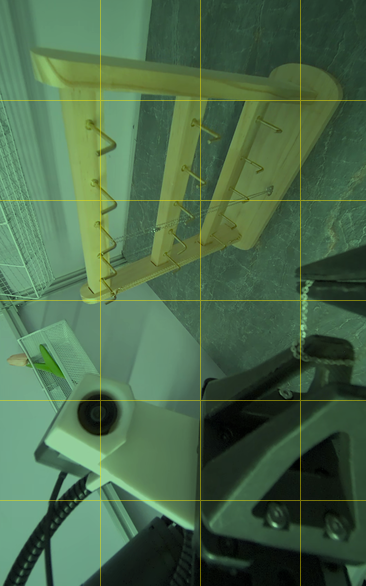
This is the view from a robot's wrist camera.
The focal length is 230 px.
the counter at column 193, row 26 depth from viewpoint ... 0.319 metres
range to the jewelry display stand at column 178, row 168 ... 0.223 metres
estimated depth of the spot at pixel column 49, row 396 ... 0.580 metres
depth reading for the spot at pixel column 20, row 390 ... 0.601 metres
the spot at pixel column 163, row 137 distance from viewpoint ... 0.455 metres
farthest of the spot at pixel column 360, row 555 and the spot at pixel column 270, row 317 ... the spot at pixel column 270, row 317
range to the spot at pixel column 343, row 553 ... 0.077 metres
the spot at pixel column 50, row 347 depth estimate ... 0.520 metres
